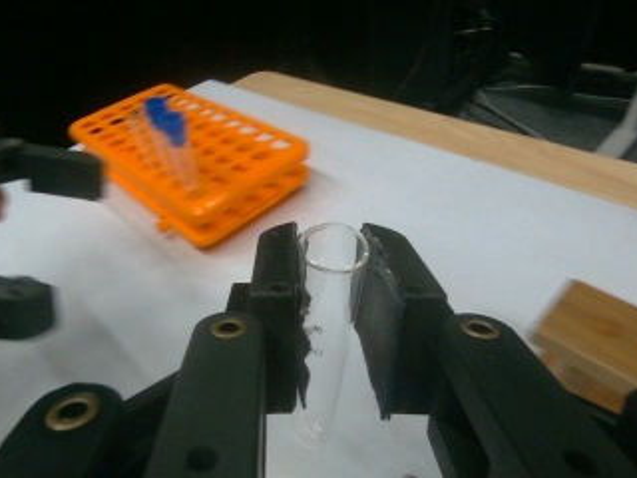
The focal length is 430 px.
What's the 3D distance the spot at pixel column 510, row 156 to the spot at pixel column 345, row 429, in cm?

~32.8cm

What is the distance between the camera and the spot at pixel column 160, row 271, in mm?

~328mm

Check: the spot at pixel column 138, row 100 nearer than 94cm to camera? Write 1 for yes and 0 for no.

1

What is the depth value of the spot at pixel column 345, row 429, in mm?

~230mm

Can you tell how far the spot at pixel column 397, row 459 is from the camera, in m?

~0.217m

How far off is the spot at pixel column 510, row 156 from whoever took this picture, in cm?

~44.0cm

